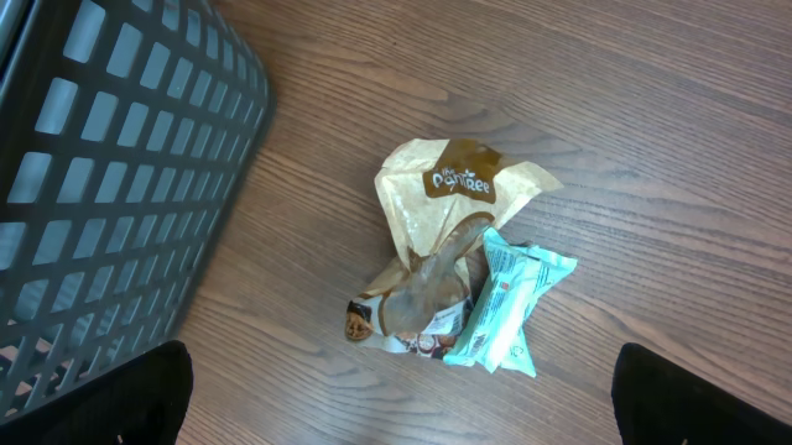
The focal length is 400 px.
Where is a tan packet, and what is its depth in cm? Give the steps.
Location: (454, 189)
Endpoints: (359, 341), (489, 149)
Size in pixels = √((489 - 359)² + (341 - 149)²) = 232 px
Physical size ≈ 18.4 cm
Depth = focal length × physical size / size in pixels = 400 × 18.4 / 232 = 31.7 cm
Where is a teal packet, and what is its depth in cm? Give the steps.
Location: (526, 267)
Endpoints: (486, 368), (531, 246)
Size in pixels = √((531 - 486)² + (368 - 246)²) = 130 px
Physical size ≈ 11.2 cm
Depth = focal length × physical size / size in pixels = 400 × 11.2 / 130 = 34.5 cm
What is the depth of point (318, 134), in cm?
40.5
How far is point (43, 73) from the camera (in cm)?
16.7
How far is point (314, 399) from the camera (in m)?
0.414
